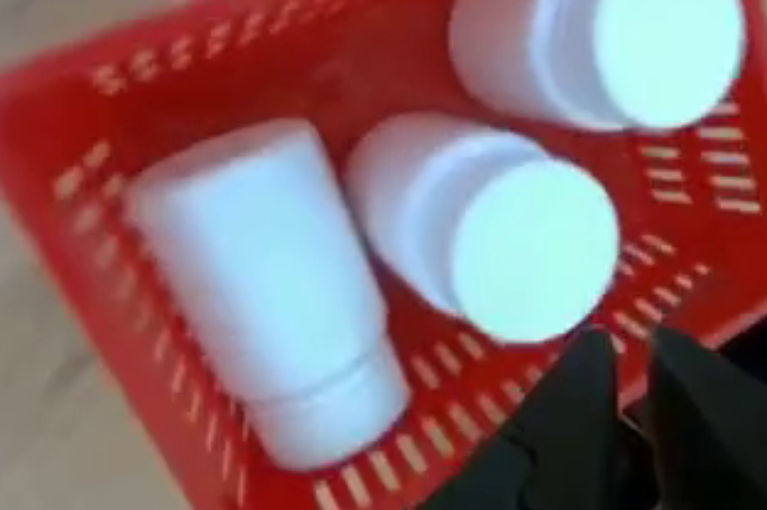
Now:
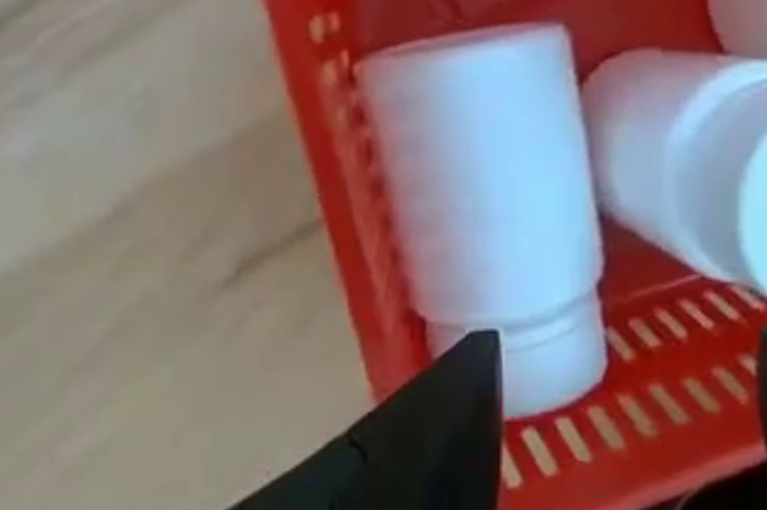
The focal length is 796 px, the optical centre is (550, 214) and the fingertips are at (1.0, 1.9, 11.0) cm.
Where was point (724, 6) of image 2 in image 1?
[462, 61]
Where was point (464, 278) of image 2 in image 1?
[256, 359]
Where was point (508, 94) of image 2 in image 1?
[261, 199]
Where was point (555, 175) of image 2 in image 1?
[317, 256]
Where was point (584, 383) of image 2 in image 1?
[389, 418]
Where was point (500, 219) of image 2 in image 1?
[274, 305]
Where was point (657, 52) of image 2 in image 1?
[405, 123]
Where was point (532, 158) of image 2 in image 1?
[295, 249]
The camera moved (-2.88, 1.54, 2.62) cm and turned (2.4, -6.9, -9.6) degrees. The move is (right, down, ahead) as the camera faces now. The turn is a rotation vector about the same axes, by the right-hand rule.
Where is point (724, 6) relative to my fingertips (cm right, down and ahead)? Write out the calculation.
In image 1: (462, 61)
Lens distortion: small
Corrected for the turn = (462, 61) rotated by (-2.4, 6.9, 9.6) degrees = (582, 91)
Shift in x = 582 - 724 = -142 px
Pixels from centre = 582 - 550 = 32 px
Depth = (focal length * move right - pixels from centre * move ahead) / shift = (796 * (-2.88) - 32 * 2.62) / (-142) = (-2292.48 - 83.84) / (-142) = -2376.32 / (-142) = 16.7 cm
Right of the camera = (x - centre x) * depth / focal length = (724 - 550) * 16.7 / 796 = 3.7 cm
Down from the camera = (y - centre y) * depth / focal length = (6 - 214) * 16.7 / 796 = -4.4 cm
Offset = (right, down, depth) - fingertips = (3.7, -4.4, 16.7) - (1.0, 1.9, 11.0) = (2.7, -6.3, 5.7) cm
Between the fingers? no
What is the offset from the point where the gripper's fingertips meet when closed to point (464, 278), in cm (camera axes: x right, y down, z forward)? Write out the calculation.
In image 1: (256, 359)
Lens distortion: small
Corrected for the turn = (256, 359) rotated by (-2.4, 6.9, 9.6) degrees = (337, 346)
Shift in x = 337 - 464 = -127 px
Pixels from centre = 337 - 550 = -213 px
Depth = (focal length * move right - pixels from centre * move ahead) / shift = (796 * (-2.88) - (-213) * 2.62) / (-127) = (-2292.48 - (-558.06)) / (-127) = -1734.42 / (-127) = 13.7 cm
Right of the camera = (x - centre x) * depth / focal length = (464 - 550) * 13.7 / 796 = -1.5 cm
Down from the camera = (y - centre y) * depth / focal length = (278 - 214) * 13.7 / 796 = 1.1 cm
Offset = (right, down, depth) - fingertips = (-1.5, 1.1, 13.7) - (1.0, 1.9, 11.0) = (-2.5, -0.8, 2.7) cm
Between the fingers? no
